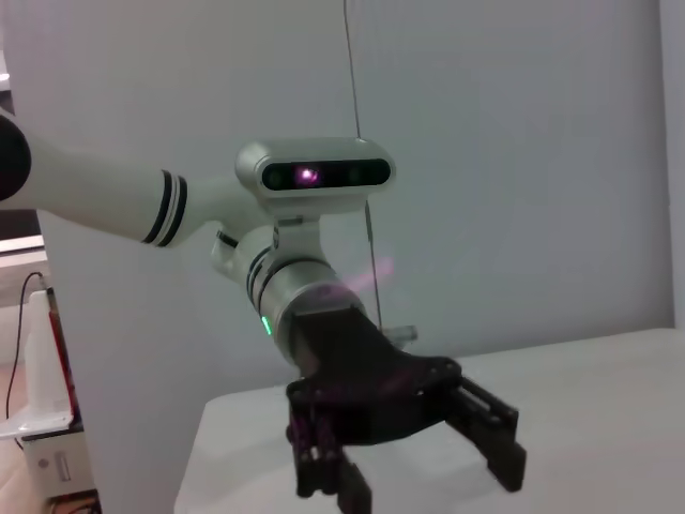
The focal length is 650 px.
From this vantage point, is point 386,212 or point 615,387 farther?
point 386,212

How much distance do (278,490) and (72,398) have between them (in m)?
1.82

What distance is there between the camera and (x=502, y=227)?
800 mm

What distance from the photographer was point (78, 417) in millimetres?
2122

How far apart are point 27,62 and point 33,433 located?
1656 mm

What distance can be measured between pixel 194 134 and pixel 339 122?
0.17 metres

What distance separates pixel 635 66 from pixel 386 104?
11.56 inches

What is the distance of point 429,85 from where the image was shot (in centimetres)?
75.7

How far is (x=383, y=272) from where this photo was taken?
802 millimetres

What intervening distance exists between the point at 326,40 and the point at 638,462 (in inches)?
20.91

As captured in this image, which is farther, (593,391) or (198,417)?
(198,417)

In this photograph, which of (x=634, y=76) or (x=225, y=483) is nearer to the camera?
(x=225, y=483)

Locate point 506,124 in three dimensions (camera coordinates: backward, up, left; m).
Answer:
(-0.773, 0.160, -0.187)

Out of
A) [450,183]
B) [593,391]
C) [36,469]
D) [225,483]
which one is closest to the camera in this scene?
[225,483]

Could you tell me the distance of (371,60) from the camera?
74.8 cm

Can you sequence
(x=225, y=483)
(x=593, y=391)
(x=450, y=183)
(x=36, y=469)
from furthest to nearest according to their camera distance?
(x=36, y=469) > (x=450, y=183) > (x=593, y=391) > (x=225, y=483)

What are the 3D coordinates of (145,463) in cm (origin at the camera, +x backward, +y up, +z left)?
(-83.2, -26.0, 26.0)

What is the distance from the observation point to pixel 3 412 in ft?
7.97

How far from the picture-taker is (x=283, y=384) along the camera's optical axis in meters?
0.82

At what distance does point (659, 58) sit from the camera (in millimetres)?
767

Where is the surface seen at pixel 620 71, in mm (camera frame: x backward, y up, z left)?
(-766, 220, -317)

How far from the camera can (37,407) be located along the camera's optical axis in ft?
6.92

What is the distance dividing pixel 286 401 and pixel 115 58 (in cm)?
42.7
